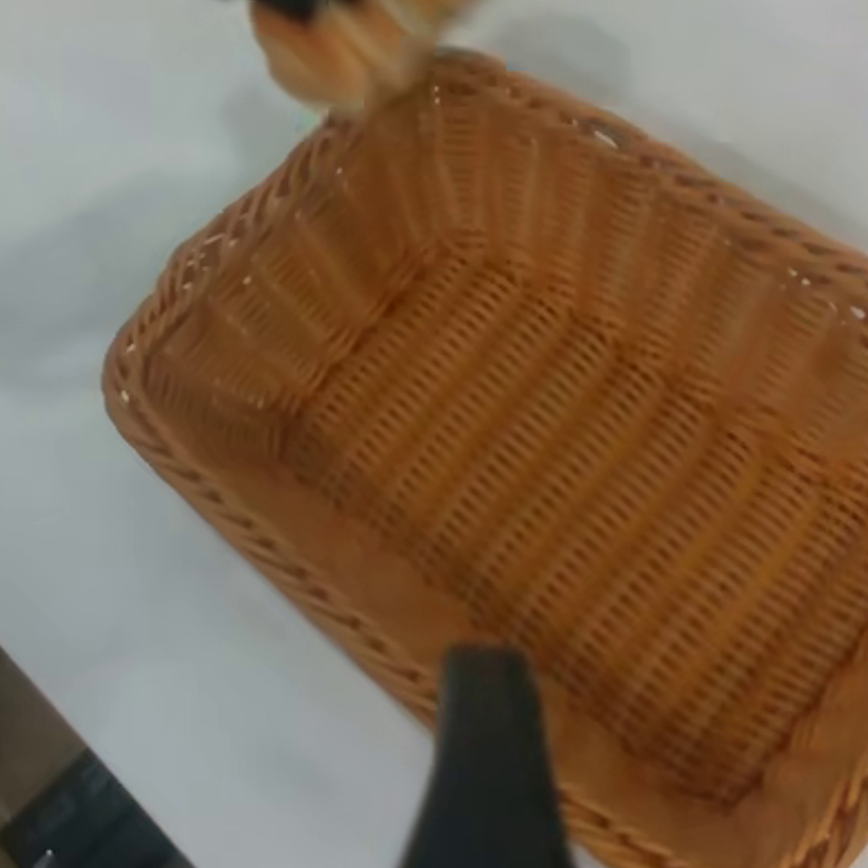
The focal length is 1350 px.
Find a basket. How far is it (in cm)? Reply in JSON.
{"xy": [498, 378], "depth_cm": 53.7}
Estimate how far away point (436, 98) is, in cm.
50.8
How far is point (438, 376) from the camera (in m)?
0.54
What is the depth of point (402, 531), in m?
0.52
